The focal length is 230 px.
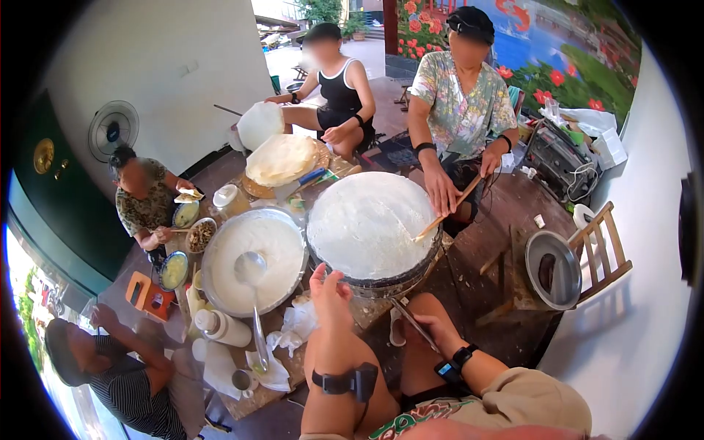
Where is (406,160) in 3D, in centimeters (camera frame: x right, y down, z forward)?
(24.5, -32.0, 100.3)

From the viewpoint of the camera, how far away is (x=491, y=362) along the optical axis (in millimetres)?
354

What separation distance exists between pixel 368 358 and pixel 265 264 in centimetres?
43.3

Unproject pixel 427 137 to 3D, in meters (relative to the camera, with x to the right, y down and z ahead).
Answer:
(0.236, -0.295, 0.660)

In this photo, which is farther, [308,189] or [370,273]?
[308,189]

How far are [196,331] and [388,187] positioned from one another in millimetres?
766

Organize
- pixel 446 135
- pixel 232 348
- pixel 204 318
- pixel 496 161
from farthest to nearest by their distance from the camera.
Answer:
1. pixel 446 135
2. pixel 496 161
3. pixel 232 348
4. pixel 204 318

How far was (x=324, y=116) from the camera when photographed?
4.467 ft

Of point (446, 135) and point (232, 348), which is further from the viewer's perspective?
point (446, 135)

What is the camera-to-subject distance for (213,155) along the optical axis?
201.3cm

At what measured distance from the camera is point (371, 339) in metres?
0.970

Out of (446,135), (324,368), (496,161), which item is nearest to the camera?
(324,368)

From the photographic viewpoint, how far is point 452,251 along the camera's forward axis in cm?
120.9

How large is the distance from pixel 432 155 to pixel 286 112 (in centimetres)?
122.9

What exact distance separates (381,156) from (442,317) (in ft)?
2.446

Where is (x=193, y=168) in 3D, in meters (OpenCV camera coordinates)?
(-1.815, -0.680, 1.999)

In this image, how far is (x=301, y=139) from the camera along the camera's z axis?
1.024m

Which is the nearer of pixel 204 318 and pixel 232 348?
pixel 204 318

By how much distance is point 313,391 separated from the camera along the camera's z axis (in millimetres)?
299

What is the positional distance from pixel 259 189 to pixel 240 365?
2.375 feet

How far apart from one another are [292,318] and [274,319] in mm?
72

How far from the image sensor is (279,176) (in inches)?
35.67

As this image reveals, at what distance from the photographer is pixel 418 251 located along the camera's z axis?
1.794ft
